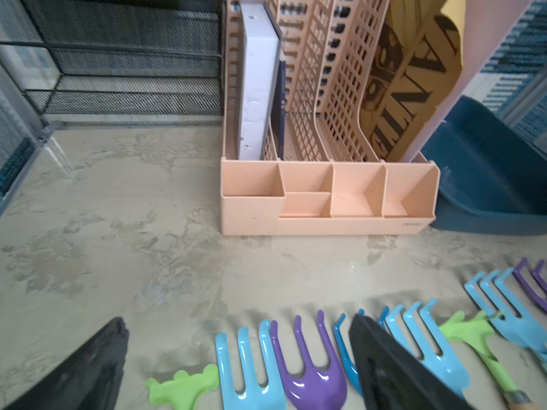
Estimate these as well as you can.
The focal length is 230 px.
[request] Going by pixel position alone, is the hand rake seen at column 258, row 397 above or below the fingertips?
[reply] The hand rake seen at column 258, row 397 appears below the fingertips in the frame.
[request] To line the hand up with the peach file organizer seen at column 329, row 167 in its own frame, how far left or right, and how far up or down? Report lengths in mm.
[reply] Go 126 millimeters to the right and 24 millimeters down.
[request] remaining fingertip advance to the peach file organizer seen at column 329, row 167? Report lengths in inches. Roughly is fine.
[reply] 10 inches more.
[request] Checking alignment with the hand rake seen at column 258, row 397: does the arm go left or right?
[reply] Right, that's it.
